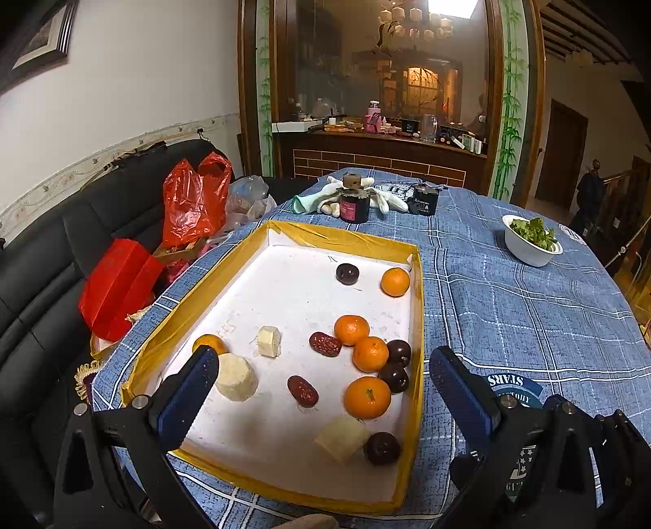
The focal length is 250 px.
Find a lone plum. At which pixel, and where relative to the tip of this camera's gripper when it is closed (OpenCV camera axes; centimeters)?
[347,274], offset (2.9, -3.5, 17.6)

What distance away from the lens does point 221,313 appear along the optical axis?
0.265 meters

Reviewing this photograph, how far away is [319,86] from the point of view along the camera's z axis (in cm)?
120.3

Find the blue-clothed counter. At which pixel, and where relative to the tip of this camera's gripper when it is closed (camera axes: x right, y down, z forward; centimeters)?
[529, 309], offset (30.1, 1.7, 14.4)

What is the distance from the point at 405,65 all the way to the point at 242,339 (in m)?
1.474

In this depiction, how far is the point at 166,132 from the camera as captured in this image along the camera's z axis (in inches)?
40.87

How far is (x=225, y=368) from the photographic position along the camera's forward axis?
0.179m

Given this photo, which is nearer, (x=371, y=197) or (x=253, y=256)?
(x=253, y=256)

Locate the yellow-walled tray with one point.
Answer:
(419,309)

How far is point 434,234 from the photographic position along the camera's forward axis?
432 mm

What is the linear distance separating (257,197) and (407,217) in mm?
793

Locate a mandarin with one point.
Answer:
(209, 344)

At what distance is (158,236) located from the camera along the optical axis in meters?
0.915

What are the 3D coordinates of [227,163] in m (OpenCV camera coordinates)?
(-0.322, -0.367, 0.728)

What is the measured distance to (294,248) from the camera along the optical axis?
0.375 meters

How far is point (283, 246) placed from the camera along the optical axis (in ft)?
1.238

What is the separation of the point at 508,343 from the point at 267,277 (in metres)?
0.318

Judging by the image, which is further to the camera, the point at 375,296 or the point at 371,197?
the point at 371,197

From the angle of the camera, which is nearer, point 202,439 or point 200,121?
point 202,439

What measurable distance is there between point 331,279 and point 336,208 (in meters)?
0.193

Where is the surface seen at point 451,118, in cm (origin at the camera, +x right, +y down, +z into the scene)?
(67.9, -83.7, 102.7)
